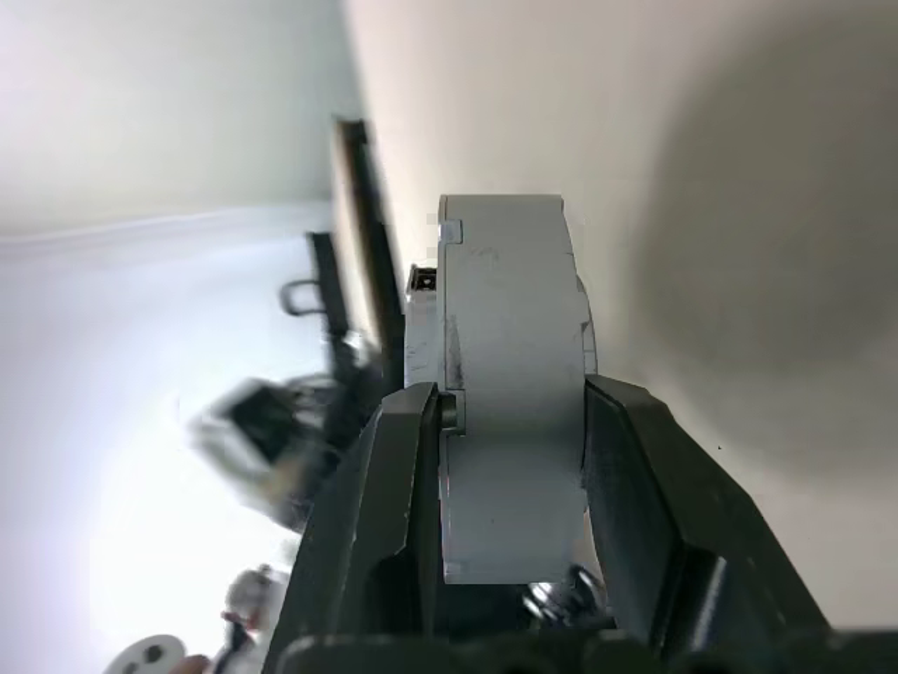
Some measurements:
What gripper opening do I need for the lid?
~2.4 cm.
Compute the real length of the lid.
~7.9 cm.
